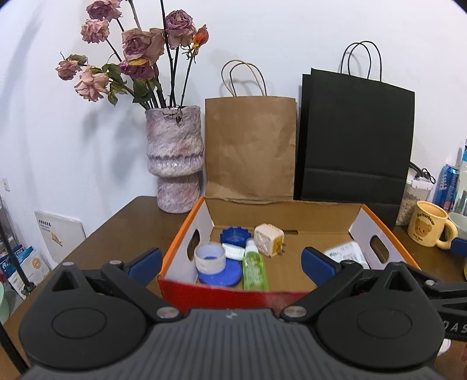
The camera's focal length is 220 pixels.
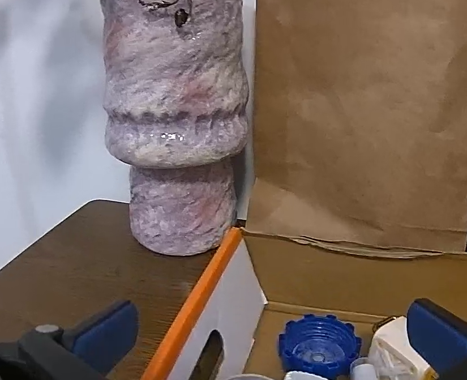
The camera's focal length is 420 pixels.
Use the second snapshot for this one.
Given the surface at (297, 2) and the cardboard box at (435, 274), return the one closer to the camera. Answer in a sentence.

The cardboard box at (435, 274) is in front.

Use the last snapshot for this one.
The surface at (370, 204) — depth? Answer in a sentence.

I'd estimate 13.8 inches.

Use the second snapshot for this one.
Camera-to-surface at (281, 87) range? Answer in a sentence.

The depth is 14.5 inches.

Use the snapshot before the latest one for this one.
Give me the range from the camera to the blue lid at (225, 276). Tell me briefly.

Approximately 11.5 inches.

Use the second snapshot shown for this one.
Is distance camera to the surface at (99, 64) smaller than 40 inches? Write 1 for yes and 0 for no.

1

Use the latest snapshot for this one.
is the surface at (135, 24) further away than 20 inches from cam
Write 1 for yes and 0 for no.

0

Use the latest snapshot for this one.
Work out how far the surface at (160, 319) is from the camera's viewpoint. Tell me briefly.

Somewhere near 12.5 inches.

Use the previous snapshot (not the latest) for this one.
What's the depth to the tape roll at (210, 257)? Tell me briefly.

Estimated at 11.4 inches.

